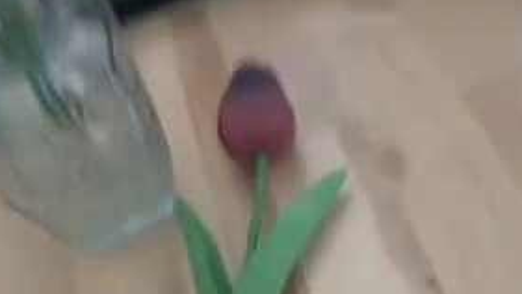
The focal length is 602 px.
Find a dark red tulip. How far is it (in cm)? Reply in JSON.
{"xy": [255, 112], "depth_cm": 25.4}
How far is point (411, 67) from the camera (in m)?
0.284
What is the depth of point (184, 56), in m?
0.325
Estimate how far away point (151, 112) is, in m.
0.239
